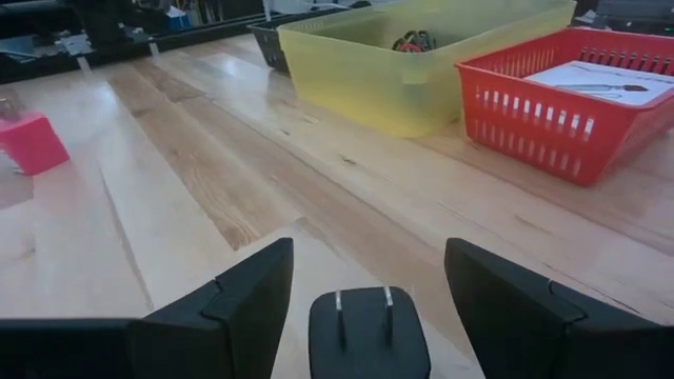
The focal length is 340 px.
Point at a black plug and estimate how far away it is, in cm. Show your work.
Location: (368, 336)
Edges: (309, 332), (423, 332)
Apparent span = 423 - 309 = 114 px
Physical span ≈ 3.1 cm
Distance from the camera = focal length · physical span / apparent span = 340 · 3.1 / 114 = 9.2 cm
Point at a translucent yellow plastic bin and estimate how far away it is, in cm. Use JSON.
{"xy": [422, 58], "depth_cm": 22.5}
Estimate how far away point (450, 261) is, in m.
0.104
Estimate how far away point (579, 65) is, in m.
0.278
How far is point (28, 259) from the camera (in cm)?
18.9
